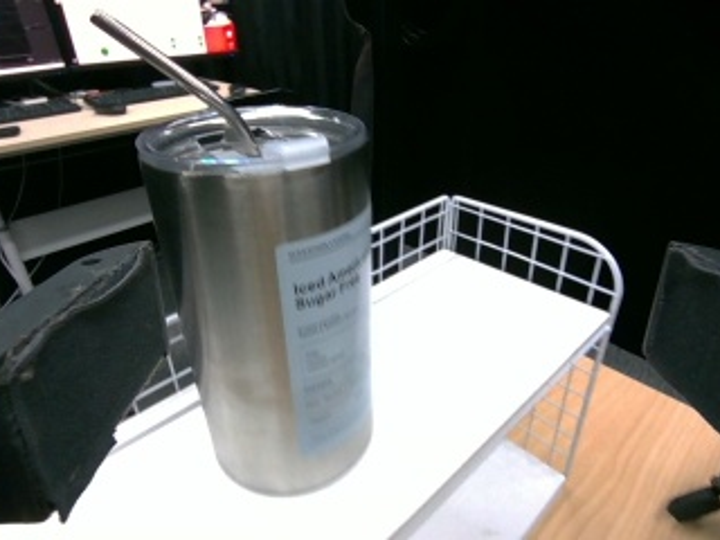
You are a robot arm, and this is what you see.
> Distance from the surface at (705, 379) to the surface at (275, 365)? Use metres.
roughly 0.144m
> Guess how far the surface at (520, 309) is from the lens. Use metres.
roughly 0.357m
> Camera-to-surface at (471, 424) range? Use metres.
roughly 0.267m
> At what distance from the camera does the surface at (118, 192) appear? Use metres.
roughly 1.953m
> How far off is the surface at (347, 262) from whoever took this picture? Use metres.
roughly 0.184m
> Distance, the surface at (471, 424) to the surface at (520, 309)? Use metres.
roughly 0.121m
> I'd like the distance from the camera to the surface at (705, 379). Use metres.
roughly 0.078m
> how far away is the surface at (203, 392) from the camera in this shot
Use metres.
roughly 0.214m
